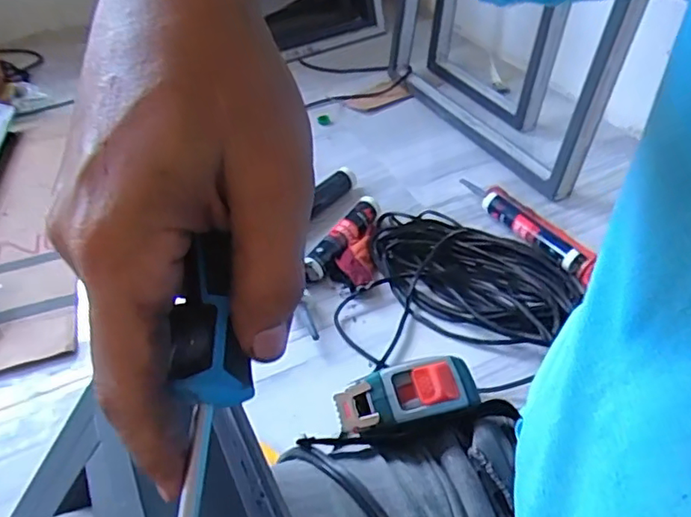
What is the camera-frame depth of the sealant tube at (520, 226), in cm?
105.4
